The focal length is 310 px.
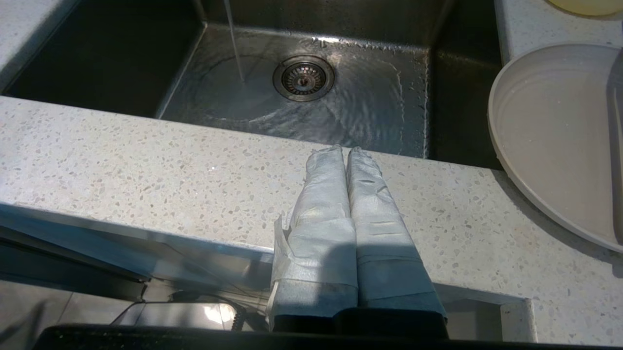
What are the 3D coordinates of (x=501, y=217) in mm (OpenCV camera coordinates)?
(142, 31, 233)

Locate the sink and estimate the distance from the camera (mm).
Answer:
(365, 112), 565 mm

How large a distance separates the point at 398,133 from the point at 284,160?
0.339 meters

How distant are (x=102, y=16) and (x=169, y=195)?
336 millimetres

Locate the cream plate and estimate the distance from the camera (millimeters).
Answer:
(550, 127), 265 millimeters

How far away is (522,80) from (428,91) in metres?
0.303

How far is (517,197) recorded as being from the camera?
240 mm

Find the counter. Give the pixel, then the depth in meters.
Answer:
[146, 166], 0.256 meters

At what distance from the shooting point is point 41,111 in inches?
11.21

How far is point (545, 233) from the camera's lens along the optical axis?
0.743 feet

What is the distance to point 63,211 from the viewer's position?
9.40 inches

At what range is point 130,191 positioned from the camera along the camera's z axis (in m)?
0.245

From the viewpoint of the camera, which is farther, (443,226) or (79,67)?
(79,67)

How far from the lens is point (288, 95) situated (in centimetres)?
58.7

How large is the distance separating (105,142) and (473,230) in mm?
306

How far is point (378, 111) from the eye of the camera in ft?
1.852

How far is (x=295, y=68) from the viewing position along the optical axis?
616mm

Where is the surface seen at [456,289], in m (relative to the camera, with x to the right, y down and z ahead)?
(0.101, 0.080, 0.218)

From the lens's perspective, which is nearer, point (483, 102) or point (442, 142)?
point (483, 102)

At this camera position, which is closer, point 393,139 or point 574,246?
point 574,246
